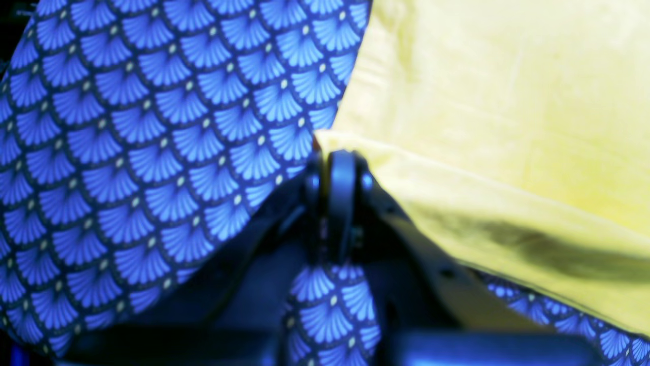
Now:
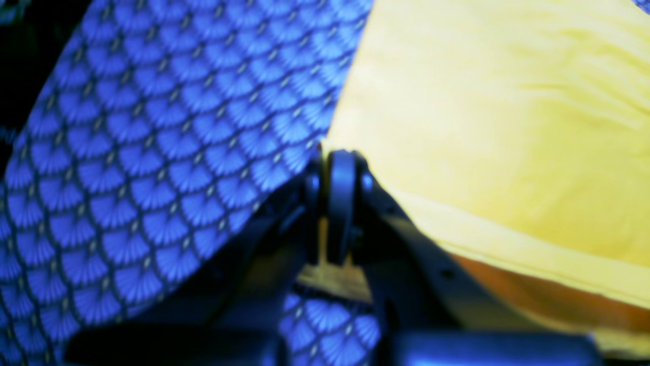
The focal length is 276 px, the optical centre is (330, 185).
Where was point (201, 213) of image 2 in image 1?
[244, 37]
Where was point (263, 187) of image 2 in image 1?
[312, 8]
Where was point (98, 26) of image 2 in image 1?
out of view
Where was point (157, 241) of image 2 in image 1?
[198, 65]
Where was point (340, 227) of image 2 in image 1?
on the gripper
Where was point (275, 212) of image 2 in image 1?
on the gripper
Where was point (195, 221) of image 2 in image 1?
[237, 46]
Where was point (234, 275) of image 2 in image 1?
on the gripper
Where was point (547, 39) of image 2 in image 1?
out of view
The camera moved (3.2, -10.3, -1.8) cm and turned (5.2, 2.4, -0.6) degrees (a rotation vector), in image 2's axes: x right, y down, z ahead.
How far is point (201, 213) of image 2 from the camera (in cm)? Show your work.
Same point in image 1: (244, 37)
Lens distortion: small
Without the rotation = (244, 37) rotated by (-5.2, -2.4, 0.6) degrees = (237, 65)
Parallax in y = 65 - 213 = -148 px
Pixels from centre = 65 - 185 = -120 px
Depth = (focal length * move down - pixels from centre * move ahead) / parallax = (276 * (-10.3) - (-120) * (-1.8)) / (-148) = (-2842.8 - 216) / (-148) = -3058.8 / (-148) = 20.7 cm
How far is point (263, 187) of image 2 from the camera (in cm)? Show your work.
Same point in image 1: (312, 8)
Lens distortion: small
Without the rotation = (312, 8) rotated by (-5.2, -2.4, 0.6) degrees = (303, 41)
Parallax in y = 41 - 187 = -146 px
Pixels from centre = 41 - 185 = -144 px
Depth = (focal length * move down - pixels from centre * move ahead) / parallax = (276 * (-10.3) - (-144) * (-1.8)) / (-146) = (-2842.8 - 259.2) / (-146) = -3102 / (-146) = 21.2 cm
